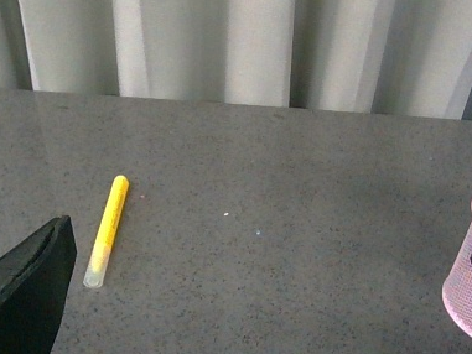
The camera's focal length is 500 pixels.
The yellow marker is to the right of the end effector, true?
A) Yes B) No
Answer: B)
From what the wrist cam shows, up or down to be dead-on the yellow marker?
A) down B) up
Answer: A)
